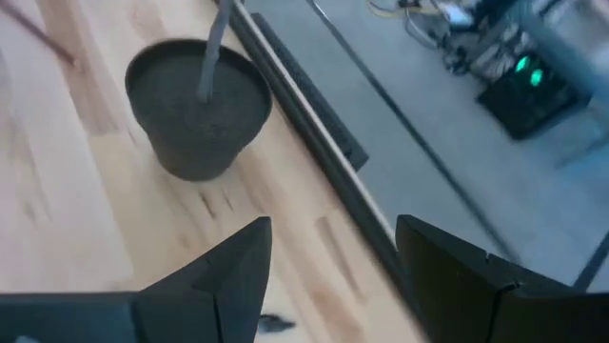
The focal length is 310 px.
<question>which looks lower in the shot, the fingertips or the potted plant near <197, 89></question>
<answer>the fingertips</answer>
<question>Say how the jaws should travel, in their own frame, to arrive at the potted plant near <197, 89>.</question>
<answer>left: 0.110 metres / up: 0.028 metres / forward: 0.195 metres</answer>
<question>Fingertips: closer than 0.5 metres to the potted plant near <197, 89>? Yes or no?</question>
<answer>yes</answer>
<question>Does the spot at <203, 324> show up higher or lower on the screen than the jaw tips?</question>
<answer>lower</answer>
